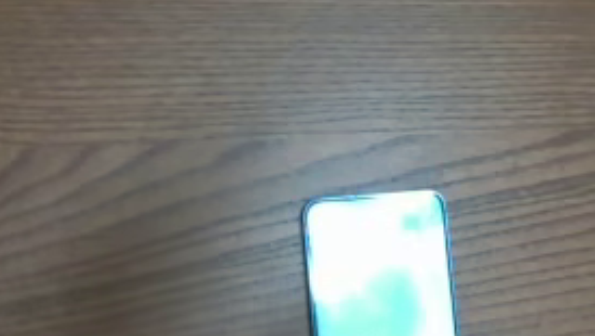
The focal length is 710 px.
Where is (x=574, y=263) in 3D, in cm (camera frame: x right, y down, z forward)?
(15.5, 5.3, 37.9)

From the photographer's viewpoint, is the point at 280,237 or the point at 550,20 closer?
the point at 280,237

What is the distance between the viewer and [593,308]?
37.6cm

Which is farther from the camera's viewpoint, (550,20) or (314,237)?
(550,20)

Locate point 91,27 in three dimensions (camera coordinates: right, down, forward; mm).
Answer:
(-105, -72, 377)

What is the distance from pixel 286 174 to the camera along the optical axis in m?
0.37

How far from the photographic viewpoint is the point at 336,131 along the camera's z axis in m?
0.38

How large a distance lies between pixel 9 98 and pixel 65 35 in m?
0.04

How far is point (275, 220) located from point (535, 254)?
5.68 inches

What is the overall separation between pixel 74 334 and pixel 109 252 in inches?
1.70

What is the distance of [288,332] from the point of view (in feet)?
1.18

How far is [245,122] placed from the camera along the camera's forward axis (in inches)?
14.79

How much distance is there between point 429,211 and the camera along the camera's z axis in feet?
1.20

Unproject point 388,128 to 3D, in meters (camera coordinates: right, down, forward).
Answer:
(0.050, -0.021, 0.382)

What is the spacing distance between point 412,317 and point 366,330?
2.5 centimetres

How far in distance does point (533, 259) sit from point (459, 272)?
43mm

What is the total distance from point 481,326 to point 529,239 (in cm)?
5.5

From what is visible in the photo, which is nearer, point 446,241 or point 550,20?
point 446,241

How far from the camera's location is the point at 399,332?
1.170ft

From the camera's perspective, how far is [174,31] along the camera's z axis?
38.0cm

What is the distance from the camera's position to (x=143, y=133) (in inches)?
14.59
